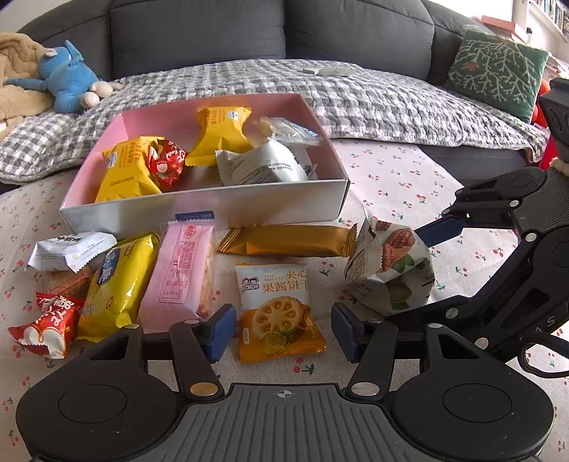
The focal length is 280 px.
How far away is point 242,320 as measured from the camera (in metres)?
0.160

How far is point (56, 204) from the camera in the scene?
0.267 meters

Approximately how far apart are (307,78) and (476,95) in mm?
762

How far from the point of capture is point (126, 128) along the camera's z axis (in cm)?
32.5

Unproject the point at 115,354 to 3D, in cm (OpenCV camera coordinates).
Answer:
(-5.5, 4.0, 7.0)

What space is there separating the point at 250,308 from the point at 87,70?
762 millimetres

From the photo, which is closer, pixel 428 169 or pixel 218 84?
pixel 428 169

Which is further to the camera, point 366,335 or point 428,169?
point 428,169

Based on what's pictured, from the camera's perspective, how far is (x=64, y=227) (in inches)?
9.26

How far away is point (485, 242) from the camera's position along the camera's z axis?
9.43 inches

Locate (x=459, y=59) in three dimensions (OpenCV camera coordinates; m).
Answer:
(0.688, -0.691, 0.762)

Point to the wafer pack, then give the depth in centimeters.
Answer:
[73,279], 16.3 centimeters

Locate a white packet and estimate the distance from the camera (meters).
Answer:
(70, 248), 0.164 meters

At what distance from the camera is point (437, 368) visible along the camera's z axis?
2.33 inches

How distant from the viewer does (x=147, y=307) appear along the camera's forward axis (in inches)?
5.61

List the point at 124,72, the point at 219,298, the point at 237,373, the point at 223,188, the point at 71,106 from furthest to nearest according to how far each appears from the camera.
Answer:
the point at 124,72 → the point at 71,106 → the point at 223,188 → the point at 219,298 → the point at 237,373

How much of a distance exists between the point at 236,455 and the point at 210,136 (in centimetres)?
27.2

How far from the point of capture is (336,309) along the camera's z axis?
0.420 ft

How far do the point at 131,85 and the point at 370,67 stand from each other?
0.755 metres
